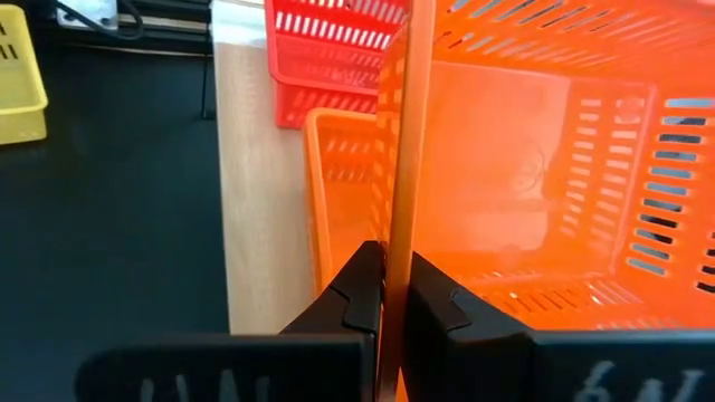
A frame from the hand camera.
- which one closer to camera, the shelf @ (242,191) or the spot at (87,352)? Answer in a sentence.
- The shelf @ (242,191) is closer to the camera.
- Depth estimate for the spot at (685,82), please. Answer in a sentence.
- It's roughly 7.8 inches from the lens.
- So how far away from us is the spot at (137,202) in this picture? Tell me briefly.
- 13.2 inches.
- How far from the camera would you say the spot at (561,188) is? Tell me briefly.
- Roughly 8.7 inches from the viewpoint.
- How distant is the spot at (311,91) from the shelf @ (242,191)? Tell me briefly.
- Roughly 2.9 inches in a straight line.
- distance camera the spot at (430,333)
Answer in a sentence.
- The spot at (430,333) sits about 2.7 inches away.
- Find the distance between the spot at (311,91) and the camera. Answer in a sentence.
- It's roughly 8.4 inches from the lens.
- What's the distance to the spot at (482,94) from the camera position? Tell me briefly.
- 7.8 inches, roughly.
